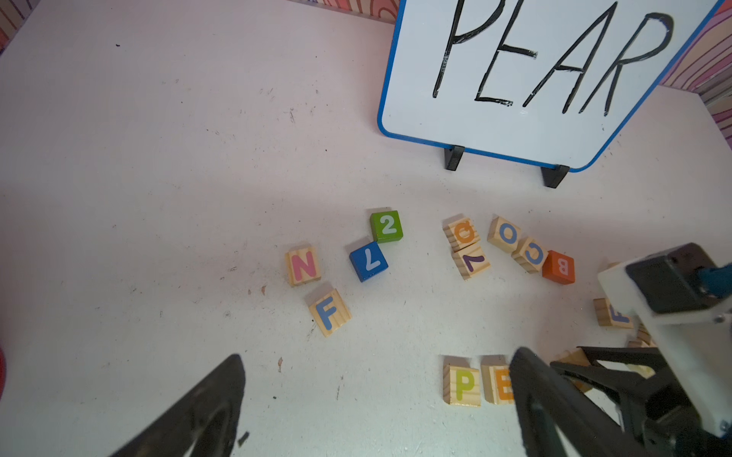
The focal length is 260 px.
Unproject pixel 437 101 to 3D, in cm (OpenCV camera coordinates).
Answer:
(8.0, -13.0, 28.9)

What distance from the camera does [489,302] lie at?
0.280m

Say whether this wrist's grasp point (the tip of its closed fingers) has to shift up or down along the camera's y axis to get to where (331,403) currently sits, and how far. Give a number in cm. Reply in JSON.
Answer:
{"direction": "down", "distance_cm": 9.4}

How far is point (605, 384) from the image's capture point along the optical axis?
20.0cm

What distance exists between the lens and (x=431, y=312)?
0.869ft

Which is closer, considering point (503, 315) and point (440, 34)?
point (440, 34)

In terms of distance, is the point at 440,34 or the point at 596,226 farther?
the point at 596,226

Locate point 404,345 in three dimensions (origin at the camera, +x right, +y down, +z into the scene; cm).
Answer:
(3.7, 11.0, 24.8)

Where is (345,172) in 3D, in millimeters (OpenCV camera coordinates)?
(-25, -57, 302)

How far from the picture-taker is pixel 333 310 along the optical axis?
0.234 metres

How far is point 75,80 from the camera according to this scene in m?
0.278

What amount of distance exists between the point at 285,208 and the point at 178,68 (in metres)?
0.216

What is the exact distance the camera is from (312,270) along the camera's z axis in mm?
242

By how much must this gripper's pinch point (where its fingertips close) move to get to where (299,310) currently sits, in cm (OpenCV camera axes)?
(-6.4, 2.5, 14.6)

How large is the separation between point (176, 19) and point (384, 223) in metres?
0.372

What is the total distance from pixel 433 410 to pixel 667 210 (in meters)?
0.461

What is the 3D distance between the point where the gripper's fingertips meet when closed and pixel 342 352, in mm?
155

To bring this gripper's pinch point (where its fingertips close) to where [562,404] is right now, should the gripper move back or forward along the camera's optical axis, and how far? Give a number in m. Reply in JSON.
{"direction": "back", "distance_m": 0.028}

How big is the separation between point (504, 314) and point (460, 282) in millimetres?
57

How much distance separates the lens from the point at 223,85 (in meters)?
0.313

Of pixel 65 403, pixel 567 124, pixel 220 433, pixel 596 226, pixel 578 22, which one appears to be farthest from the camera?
pixel 596 226

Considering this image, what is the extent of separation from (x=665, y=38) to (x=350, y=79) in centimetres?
33.7

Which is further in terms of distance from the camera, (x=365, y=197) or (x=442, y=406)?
(x=365, y=197)

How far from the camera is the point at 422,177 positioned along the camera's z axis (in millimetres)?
321

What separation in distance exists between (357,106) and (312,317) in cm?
25.2

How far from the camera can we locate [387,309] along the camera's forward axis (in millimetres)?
257

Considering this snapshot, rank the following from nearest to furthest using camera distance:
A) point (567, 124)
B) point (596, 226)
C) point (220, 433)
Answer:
point (220, 433)
point (567, 124)
point (596, 226)
